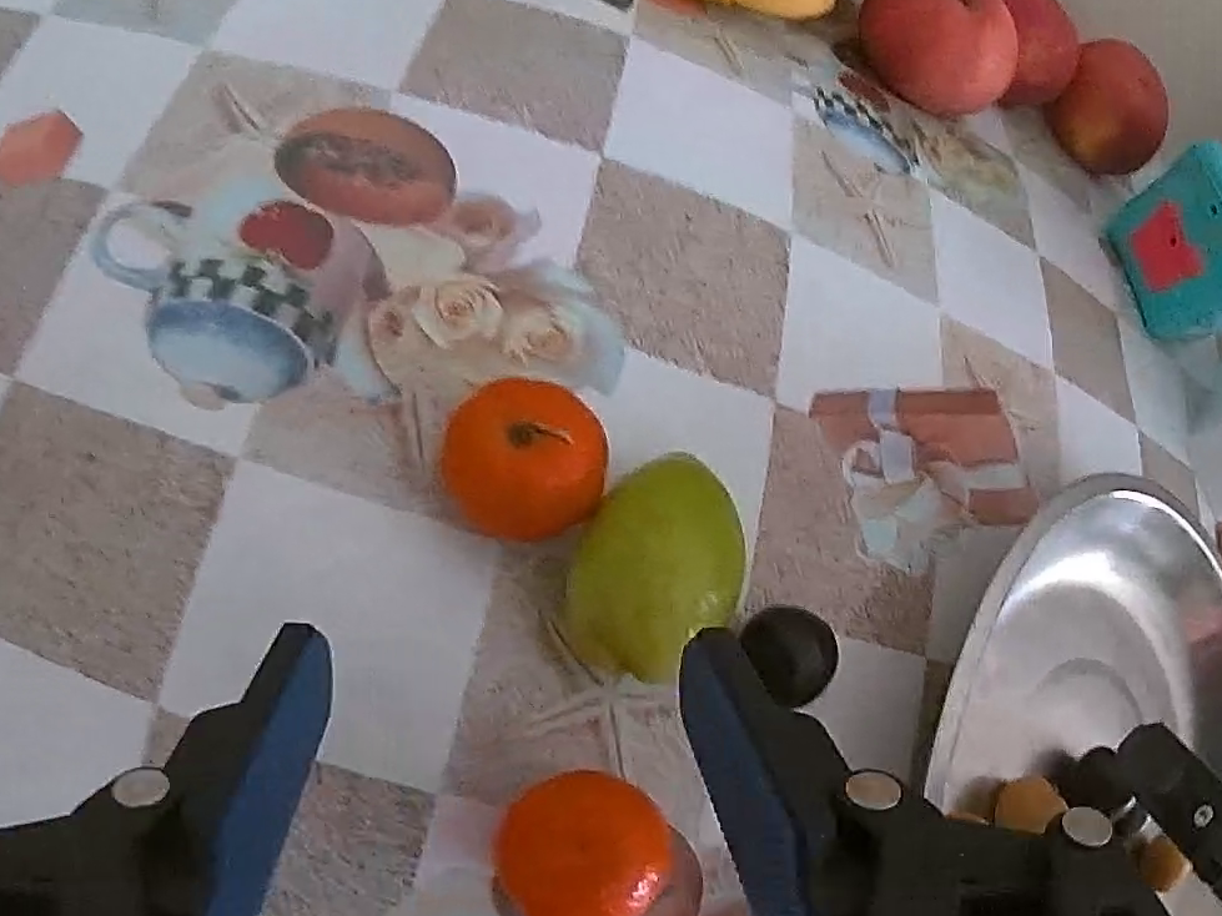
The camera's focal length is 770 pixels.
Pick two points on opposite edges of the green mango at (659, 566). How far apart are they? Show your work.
Real size ~ 4.9 cm
Endpoints: (577, 656), (727, 492)
Size in pixels = sqrt((727 - 577)**2 + (656 - 492)**2) = 222 px
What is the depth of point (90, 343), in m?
0.176
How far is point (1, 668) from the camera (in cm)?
14.5
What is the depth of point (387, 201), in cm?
20.7
